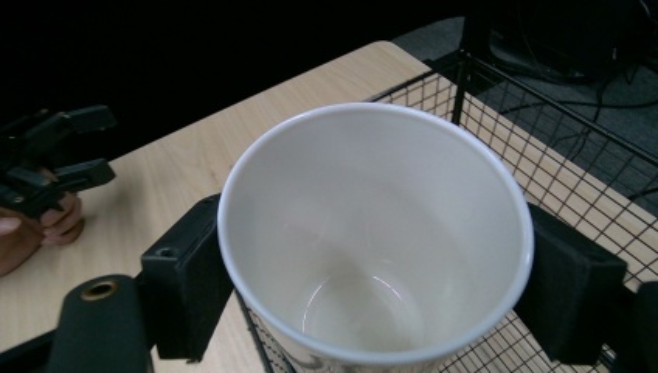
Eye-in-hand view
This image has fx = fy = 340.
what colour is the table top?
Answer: it's a light wood colour, kind of beige.
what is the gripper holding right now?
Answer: a white cup
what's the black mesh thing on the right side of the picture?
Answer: a wire basket
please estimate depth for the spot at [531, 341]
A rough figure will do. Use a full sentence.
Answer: The spot at [531, 341] appears at a camera distance of 10 inches.
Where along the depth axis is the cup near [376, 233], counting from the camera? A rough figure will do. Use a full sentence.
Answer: Judging by eye, the cup near [376, 233] is 5 inches from the camera.
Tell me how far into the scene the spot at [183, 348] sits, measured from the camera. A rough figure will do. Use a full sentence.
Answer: Looking through the camera, the spot at [183, 348] is about 3 inches away.
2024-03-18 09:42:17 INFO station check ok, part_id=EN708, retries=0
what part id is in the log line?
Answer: EN708
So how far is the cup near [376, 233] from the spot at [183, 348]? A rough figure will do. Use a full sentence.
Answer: From the cup near [376, 233] to the spot at [183, 348] it is 3 inches.
